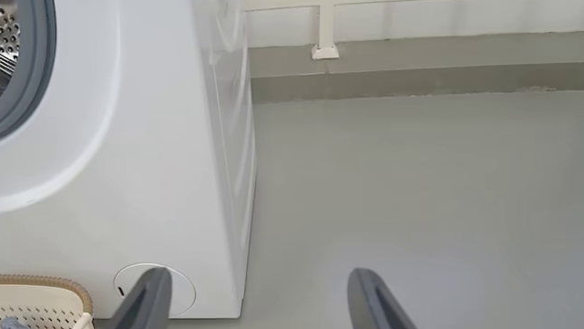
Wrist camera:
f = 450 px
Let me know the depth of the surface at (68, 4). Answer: ~36.8 cm.
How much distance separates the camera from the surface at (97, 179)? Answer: ~44.2 cm.
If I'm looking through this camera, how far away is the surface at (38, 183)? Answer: ~46.2 cm.
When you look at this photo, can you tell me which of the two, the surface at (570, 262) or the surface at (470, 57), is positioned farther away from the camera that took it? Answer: The surface at (470, 57).
